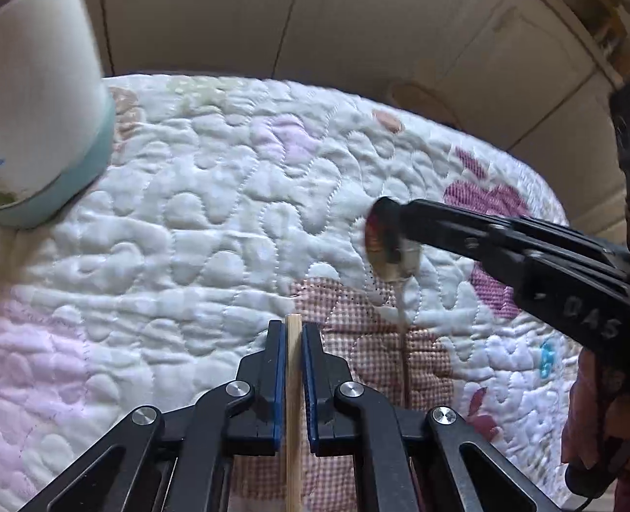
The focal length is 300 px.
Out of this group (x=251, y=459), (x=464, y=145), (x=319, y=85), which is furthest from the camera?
(x=319, y=85)

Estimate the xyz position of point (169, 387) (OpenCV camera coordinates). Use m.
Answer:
(-0.060, 0.055, 0.107)

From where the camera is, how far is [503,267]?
0.278ft

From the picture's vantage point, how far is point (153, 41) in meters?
0.53

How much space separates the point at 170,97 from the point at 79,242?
106 mm

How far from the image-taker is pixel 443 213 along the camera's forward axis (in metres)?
0.12

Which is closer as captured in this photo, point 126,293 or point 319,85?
point 126,293

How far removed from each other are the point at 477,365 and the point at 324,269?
11.6 cm

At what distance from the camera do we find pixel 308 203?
0.512 ft

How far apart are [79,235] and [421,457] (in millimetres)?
165

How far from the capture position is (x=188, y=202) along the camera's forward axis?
13.7cm

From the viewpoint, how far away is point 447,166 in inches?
8.11

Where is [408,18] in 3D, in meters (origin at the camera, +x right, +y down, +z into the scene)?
(0.238, -0.566, 0.529)

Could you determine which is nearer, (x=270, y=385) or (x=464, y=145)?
(x=270, y=385)

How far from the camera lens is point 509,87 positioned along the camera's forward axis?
68.7 centimetres

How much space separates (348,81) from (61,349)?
860mm

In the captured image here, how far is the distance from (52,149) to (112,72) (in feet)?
2.63

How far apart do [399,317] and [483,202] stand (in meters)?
0.13

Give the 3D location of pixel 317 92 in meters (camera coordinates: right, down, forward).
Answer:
(0.004, -0.115, 0.189)

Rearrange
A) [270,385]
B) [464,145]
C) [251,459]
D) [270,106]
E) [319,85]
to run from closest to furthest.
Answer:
1. [270,385]
2. [251,459]
3. [270,106]
4. [464,145]
5. [319,85]

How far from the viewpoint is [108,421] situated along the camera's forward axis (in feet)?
0.30

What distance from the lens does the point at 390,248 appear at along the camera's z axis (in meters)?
0.14
